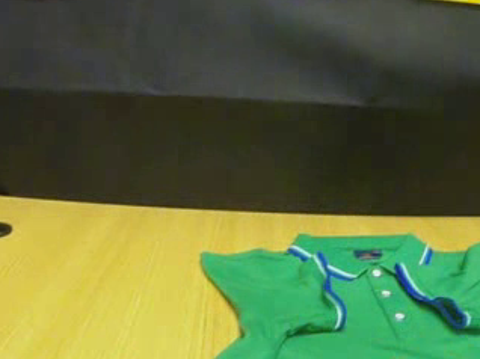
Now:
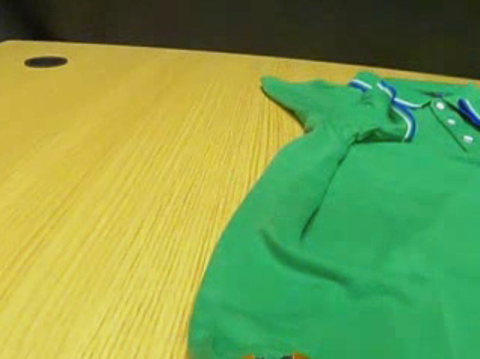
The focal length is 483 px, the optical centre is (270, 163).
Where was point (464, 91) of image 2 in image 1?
[403, 246]
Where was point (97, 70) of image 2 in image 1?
[42, 241]
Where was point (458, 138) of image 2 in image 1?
[389, 316]
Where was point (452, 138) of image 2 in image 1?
[384, 316]
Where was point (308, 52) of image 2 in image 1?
[253, 202]
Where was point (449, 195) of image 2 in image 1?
out of view
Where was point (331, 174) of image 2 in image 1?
out of view
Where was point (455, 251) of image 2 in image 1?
out of view
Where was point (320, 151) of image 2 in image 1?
out of view
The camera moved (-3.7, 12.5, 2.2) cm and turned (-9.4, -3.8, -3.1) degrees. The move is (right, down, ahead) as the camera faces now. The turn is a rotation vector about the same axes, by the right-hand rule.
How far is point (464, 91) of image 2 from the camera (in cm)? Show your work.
Match in image 1: (403, 246)
Lens distortion: too large to triangulate
Depth ≈ 50.2 cm
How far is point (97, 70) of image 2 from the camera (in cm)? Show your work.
Match in image 1: (42, 241)
Lens distortion: too large to triangulate
Depth ≈ 50.8 cm
